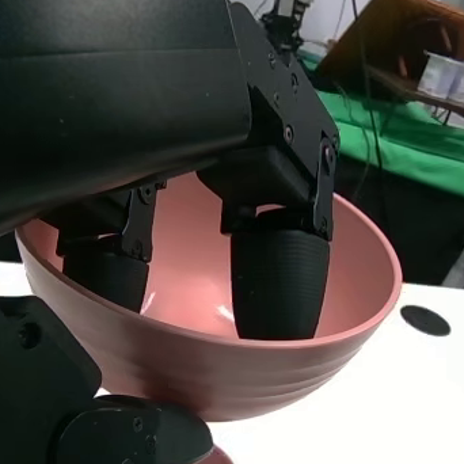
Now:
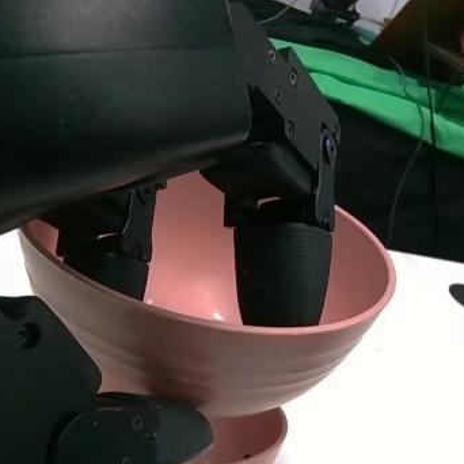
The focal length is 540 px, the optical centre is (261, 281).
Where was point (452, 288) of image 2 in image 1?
[403, 310]
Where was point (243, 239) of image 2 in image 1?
moved
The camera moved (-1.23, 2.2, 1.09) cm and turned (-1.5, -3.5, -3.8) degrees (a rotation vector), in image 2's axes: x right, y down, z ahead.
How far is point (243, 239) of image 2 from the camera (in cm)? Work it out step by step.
In image 1: it moved, so can't triangulate
Depth ≈ 14.8 cm
